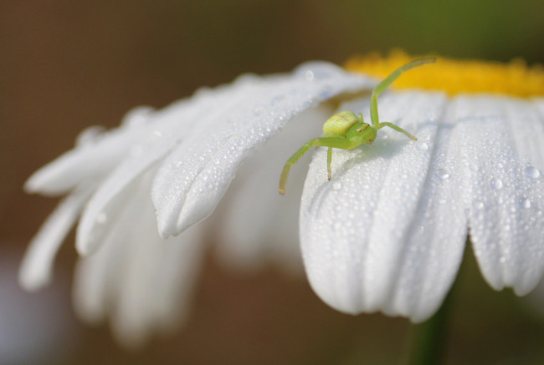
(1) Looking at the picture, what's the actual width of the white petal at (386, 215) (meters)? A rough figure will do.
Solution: 0.01m.
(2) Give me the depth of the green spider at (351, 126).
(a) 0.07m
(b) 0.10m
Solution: (a) 0.07m
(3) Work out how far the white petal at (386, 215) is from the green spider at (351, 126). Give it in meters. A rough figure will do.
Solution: 0.01m.
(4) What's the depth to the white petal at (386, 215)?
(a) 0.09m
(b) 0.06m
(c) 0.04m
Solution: (b) 0.06m
